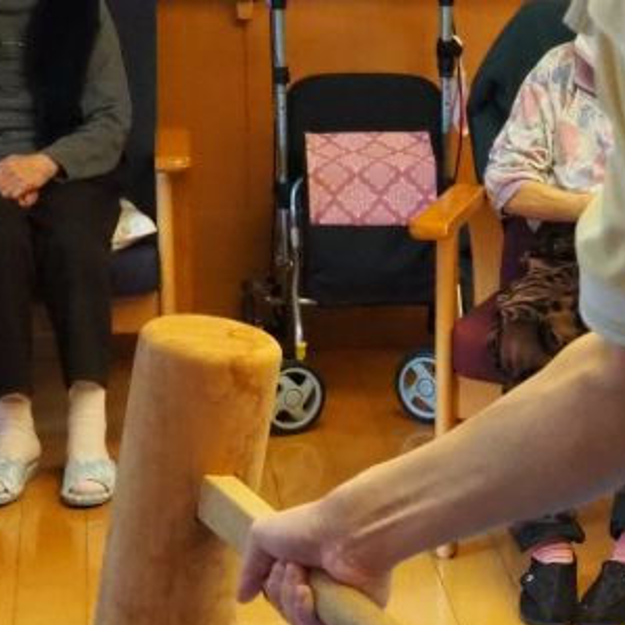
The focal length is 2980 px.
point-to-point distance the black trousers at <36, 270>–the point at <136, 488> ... 2.24m
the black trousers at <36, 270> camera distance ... 4.99m
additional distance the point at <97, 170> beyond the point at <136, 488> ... 2.24m
